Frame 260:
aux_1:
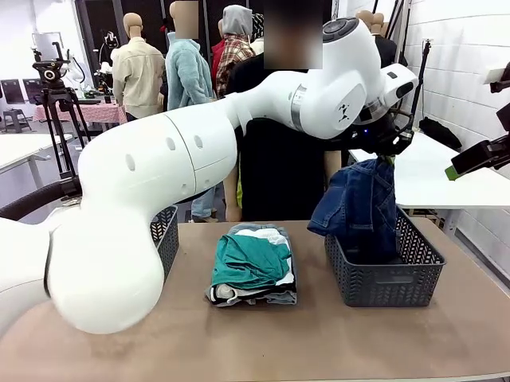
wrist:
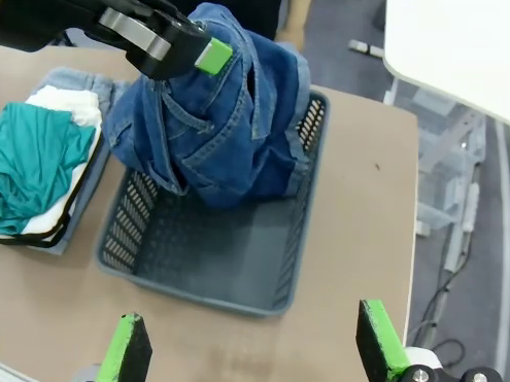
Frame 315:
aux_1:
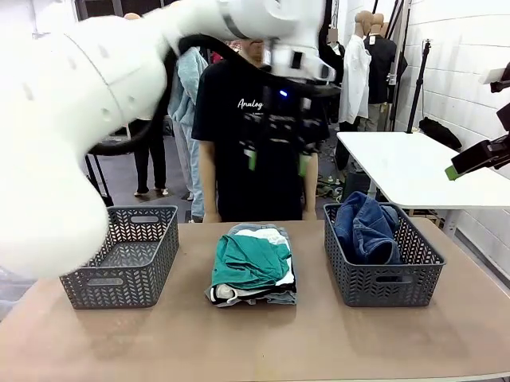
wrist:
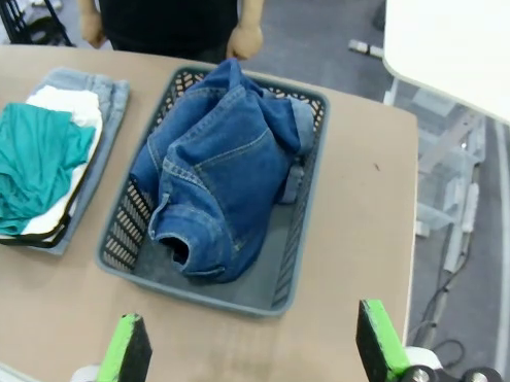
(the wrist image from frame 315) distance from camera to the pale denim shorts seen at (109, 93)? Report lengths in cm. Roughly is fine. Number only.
59

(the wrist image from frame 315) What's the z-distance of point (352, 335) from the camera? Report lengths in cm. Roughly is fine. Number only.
48

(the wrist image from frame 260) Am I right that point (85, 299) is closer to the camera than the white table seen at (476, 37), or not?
Yes.

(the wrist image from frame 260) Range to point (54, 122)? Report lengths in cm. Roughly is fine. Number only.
53

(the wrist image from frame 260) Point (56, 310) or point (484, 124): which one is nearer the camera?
point (56, 310)

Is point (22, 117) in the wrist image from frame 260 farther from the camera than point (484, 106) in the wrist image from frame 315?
No.

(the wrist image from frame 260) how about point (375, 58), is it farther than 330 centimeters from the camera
No.

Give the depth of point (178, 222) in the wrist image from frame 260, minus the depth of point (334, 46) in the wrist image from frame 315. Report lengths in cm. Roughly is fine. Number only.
-143

